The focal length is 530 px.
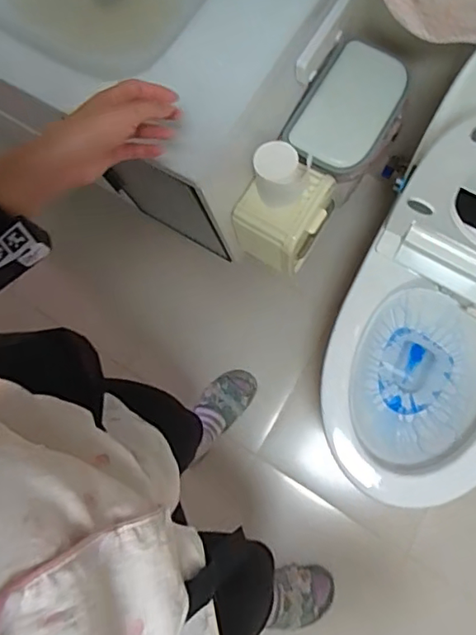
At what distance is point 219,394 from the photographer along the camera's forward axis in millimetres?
1333

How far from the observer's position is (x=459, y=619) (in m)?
1.301

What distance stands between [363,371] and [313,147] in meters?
0.466

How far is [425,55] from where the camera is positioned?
34.68 inches

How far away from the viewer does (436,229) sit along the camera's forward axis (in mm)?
916

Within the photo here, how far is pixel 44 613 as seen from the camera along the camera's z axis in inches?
10.05

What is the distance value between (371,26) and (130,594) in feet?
3.013

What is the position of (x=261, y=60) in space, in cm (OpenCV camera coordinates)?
(3.4, -36.3, 67.0)

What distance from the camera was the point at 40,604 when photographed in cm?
25.6

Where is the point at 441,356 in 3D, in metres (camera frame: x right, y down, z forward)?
(0.436, 0.060, 1.119)

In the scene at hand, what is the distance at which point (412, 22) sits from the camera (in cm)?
64.3

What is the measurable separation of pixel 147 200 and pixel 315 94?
39.0 cm

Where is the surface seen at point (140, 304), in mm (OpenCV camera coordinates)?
(-213, -57, 1245)

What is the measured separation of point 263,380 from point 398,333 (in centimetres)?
36.3

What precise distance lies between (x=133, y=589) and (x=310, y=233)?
642 millimetres

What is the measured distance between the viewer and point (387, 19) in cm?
84.2

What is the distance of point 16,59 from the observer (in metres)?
0.723
